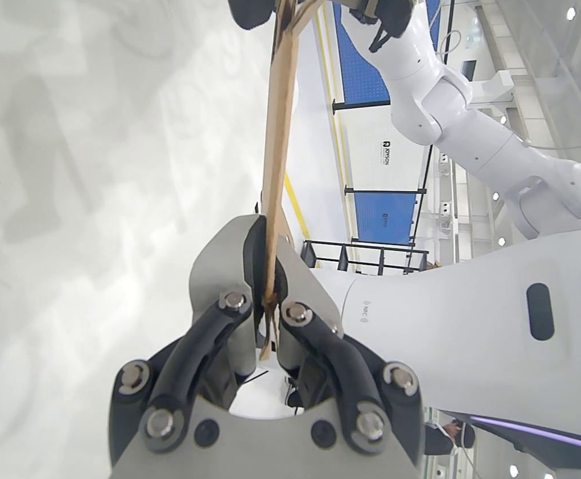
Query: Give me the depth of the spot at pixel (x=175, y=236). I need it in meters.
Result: Roughly 0.301 m.
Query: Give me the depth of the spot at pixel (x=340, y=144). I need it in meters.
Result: Roughly 3.708 m.
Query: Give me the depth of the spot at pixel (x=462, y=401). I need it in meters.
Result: Roughly 0.359 m.
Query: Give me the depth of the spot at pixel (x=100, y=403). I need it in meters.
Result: Roughly 0.218 m.
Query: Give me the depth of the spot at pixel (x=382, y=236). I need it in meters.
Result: Roughly 4.494 m.
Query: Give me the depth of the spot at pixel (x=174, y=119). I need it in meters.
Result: Roughly 0.283 m.
